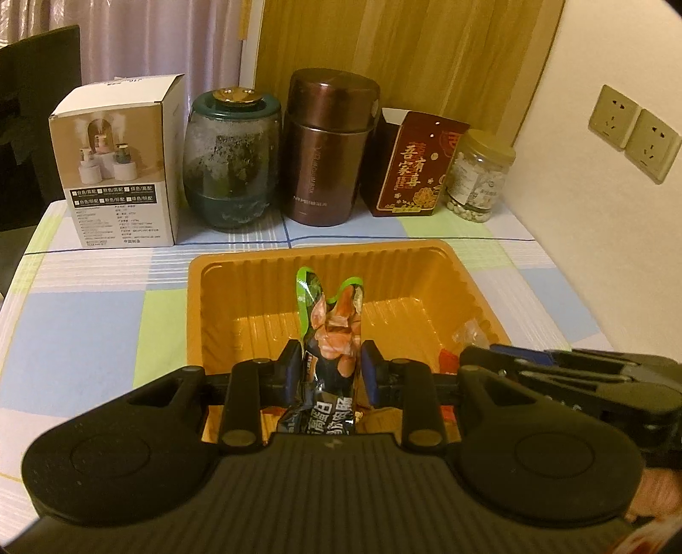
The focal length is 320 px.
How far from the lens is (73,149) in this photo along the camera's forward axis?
22.5 cm

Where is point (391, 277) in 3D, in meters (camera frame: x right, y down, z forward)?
(0.062, 0.008, 0.339)

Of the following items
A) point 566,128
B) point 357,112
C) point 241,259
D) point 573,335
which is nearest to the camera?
point 241,259

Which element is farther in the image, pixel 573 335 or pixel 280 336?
pixel 573 335

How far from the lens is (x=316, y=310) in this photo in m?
0.157

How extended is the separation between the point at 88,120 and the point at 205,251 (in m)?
0.206

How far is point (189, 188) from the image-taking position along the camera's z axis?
1.152ft

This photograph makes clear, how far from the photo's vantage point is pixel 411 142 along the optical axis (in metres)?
0.380

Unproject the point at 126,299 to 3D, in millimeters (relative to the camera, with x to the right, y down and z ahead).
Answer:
(-219, 31, 286)

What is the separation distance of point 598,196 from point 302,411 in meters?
0.545

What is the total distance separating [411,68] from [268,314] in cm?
39.3

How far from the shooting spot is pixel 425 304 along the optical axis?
1.159 ft

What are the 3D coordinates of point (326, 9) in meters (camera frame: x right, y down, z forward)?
(-0.009, -0.329, 0.302)

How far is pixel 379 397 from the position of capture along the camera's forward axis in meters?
0.100

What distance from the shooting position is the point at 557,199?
468 mm

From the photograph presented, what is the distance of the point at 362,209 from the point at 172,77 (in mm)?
322

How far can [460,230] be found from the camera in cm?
48.3

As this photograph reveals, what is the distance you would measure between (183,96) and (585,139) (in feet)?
2.005

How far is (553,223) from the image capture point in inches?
19.07

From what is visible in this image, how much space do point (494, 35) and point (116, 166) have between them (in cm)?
56.3

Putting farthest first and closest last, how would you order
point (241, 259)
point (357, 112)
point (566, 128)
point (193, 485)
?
1. point (566, 128)
2. point (357, 112)
3. point (241, 259)
4. point (193, 485)

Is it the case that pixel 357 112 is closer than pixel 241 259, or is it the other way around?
pixel 241 259

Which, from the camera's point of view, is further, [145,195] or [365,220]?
[365,220]
